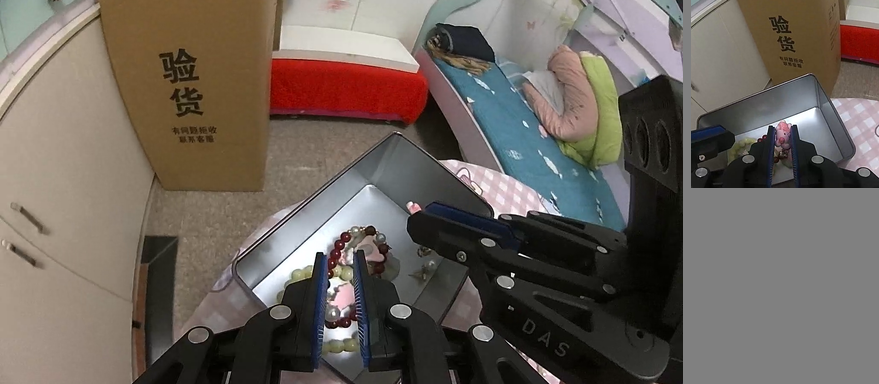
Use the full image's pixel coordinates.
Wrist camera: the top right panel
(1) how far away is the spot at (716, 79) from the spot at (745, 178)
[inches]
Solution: That's roughly 29.3 in.
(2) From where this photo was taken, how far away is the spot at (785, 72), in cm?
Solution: Somewhere near 101.0 cm.
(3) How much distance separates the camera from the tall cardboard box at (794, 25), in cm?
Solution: The camera is 66.4 cm from the tall cardboard box at (794, 25).
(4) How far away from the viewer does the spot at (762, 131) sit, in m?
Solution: Depth: 0.205 m.
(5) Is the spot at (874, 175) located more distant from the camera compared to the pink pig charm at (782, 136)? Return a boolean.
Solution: False
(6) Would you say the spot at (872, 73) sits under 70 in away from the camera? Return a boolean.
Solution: True
